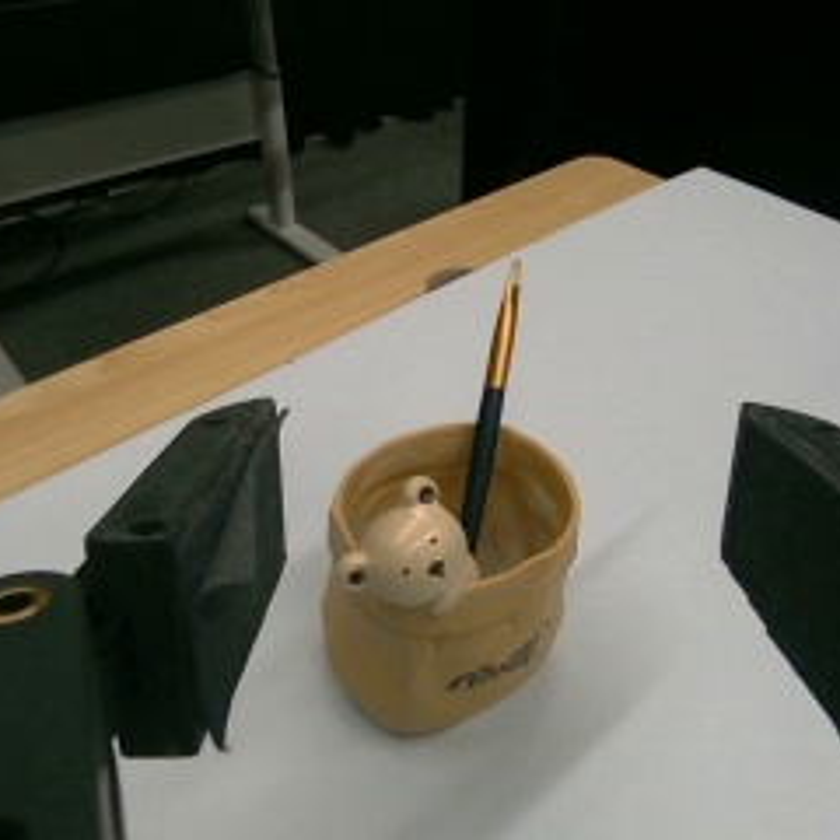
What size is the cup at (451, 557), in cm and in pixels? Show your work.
Real span ≈ 10.2 cm
Edge pixels: (438, 731), (462, 424)
Span in the image = √((462 − 438)² + (731 − 424)²) = 308 px
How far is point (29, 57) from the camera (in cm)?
157.4
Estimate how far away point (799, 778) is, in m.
0.251
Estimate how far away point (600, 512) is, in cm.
33.6
